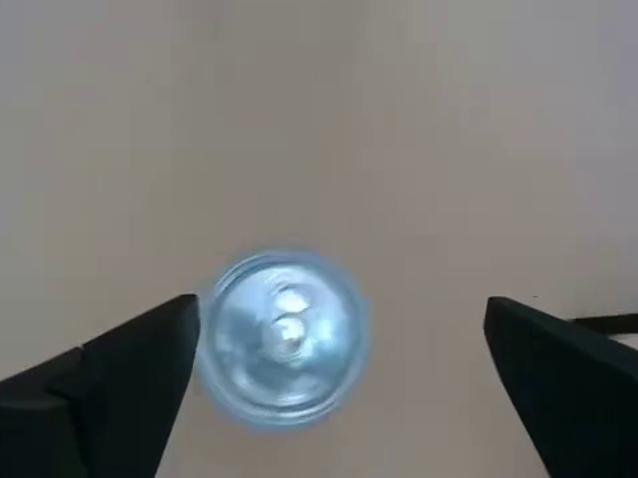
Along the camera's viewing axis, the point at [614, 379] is 3 inches out.
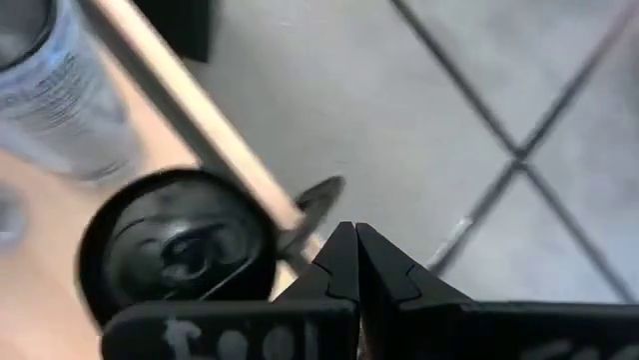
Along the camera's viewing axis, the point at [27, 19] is 4 inches out.
